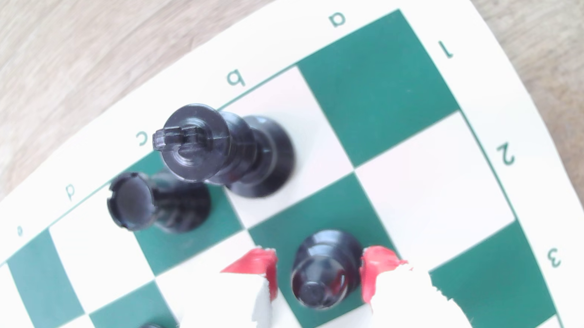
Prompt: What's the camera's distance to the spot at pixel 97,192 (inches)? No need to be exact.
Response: ~6 inches.

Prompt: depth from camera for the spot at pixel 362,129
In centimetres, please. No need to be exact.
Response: ~13 centimetres.

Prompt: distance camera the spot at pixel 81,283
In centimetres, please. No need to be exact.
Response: ~15 centimetres.

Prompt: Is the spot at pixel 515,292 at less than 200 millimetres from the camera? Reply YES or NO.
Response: YES.

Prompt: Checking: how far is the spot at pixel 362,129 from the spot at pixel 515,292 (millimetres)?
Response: ~70 millimetres.

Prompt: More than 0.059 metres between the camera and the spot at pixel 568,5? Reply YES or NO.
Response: YES.

